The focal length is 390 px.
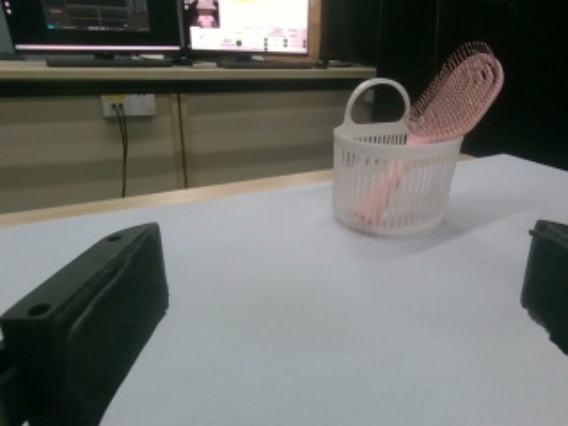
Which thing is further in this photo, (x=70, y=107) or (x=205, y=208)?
(x=70, y=107)

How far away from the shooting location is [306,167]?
1749 millimetres

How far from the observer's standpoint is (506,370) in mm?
222

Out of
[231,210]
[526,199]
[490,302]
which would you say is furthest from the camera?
[526,199]

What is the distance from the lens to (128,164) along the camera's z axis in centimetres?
142.9

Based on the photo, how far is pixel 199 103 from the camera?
1462 mm

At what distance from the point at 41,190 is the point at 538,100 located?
158.4 centimetres

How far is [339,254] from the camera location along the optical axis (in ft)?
1.123

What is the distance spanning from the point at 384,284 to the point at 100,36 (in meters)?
1.682

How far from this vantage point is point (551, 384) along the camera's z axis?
8.33 inches

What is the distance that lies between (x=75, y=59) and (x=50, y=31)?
0.141 m

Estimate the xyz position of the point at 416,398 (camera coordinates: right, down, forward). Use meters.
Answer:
(0.072, 0.101, 0.204)

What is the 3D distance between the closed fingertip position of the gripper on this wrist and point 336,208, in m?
0.288

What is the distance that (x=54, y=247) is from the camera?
0.348 m

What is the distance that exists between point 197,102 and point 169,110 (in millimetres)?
110

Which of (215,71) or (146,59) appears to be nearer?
(215,71)

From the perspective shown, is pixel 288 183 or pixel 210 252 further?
pixel 288 183

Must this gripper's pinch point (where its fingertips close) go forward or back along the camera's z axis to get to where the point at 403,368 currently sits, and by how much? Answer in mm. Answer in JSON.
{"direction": "forward", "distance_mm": 110}

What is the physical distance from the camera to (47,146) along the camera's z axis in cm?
130.1

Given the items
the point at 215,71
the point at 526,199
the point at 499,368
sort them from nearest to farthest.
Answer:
1. the point at 499,368
2. the point at 526,199
3. the point at 215,71

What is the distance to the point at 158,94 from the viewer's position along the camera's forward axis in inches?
54.10

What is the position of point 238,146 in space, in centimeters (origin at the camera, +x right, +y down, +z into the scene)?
(-18.3, -27.3, 159.2)

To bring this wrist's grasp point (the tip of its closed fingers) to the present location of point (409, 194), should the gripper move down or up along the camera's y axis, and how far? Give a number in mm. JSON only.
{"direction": "up", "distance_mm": 25}

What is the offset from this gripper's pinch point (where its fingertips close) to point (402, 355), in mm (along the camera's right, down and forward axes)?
(56, 80, 120)

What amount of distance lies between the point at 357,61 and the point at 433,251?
6.102ft

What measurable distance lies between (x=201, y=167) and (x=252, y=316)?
1.364 metres

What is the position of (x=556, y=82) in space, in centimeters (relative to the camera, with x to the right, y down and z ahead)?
(72.8, -34.9, 98.0)
